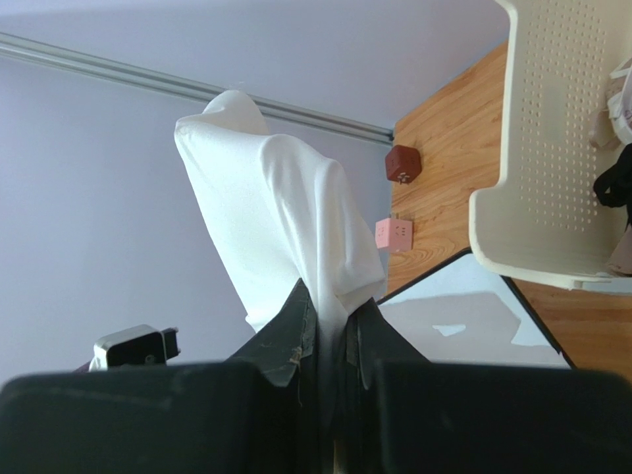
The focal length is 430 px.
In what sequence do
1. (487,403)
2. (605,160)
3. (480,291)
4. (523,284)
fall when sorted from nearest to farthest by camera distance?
(487,403), (480,291), (605,160), (523,284)

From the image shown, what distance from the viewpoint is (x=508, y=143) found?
16.16 inches

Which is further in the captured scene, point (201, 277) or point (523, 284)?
point (201, 277)

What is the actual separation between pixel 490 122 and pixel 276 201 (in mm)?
659

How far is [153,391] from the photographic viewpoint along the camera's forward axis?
3.4cm

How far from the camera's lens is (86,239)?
2.545ft

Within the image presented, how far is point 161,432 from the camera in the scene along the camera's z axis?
1.24 inches

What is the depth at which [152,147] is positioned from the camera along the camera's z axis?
2.690ft

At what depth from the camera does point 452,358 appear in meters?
0.481

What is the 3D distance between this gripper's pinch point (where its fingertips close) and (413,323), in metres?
0.386

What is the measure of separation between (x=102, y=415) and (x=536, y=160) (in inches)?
18.24

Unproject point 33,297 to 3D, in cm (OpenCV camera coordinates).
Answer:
(-48.0, 10.4, 74.4)

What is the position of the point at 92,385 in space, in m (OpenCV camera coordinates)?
(-0.018, 0.012, 0.034)

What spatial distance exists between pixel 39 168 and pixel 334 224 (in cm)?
80.9

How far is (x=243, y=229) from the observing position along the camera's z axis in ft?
0.508

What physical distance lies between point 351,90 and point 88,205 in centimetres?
55.1

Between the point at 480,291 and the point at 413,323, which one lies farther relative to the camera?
the point at 413,323

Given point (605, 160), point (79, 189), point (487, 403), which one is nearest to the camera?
point (487, 403)

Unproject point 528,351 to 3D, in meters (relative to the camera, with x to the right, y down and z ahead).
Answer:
(0.202, 0.108, 0.390)

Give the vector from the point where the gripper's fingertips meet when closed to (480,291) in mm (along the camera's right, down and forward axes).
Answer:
(154, 36, 256)

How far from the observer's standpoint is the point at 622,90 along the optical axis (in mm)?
422

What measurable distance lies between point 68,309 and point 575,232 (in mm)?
788

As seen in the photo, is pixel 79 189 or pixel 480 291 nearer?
pixel 480 291

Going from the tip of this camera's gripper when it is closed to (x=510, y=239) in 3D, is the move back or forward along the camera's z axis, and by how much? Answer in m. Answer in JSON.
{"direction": "forward", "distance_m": 0.245}

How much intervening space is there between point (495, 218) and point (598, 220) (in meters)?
0.138

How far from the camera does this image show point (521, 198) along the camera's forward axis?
40.7cm

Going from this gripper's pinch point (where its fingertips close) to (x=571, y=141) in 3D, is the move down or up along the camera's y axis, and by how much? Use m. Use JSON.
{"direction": "up", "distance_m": 0.118}
